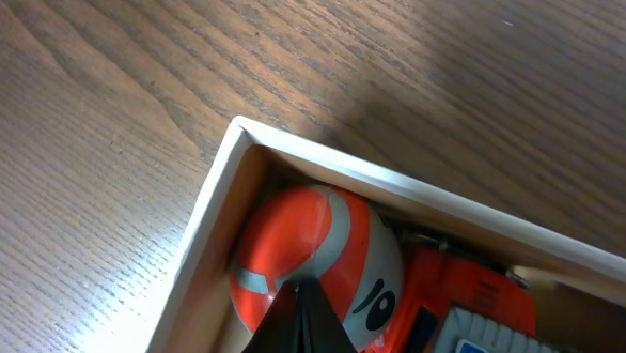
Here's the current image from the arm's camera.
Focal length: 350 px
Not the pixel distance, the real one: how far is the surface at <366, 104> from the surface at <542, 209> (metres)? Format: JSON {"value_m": 0.100}
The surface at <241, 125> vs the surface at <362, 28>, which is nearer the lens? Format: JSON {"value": "surface at <241, 125>"}
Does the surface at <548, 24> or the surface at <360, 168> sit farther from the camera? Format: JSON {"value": "surface at <548, 24>"}
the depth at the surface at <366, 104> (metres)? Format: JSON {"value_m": 0.176}
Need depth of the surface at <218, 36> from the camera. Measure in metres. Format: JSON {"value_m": 0.178}
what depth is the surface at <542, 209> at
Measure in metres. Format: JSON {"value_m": 0.173}
